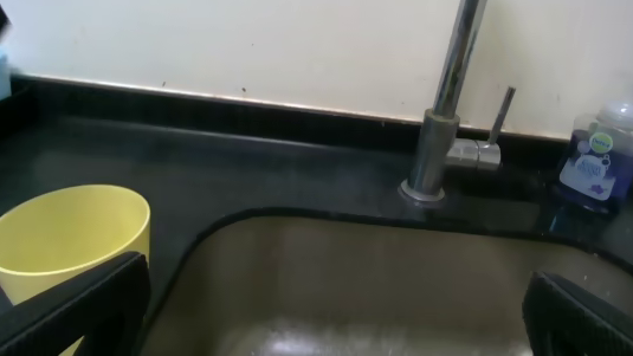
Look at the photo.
Looking at the faucet at (457, 72) and the yellow cup at (68, 243), the one lying farther from the gripper's fingertips is the faucet.
Which way the yellow cup at (68, 243) moves to reach the blue soap bottle at (605, 155), left or right in the image: right.
The yellow cup at (68, 243) is the target; the vertical direction the blue soap bottle at (605, 155) needs to travel in the image is down.
toward the yellow cup at (68, 243), the camera-relative depth direction for the blue soap bottle at (605, 155): closer
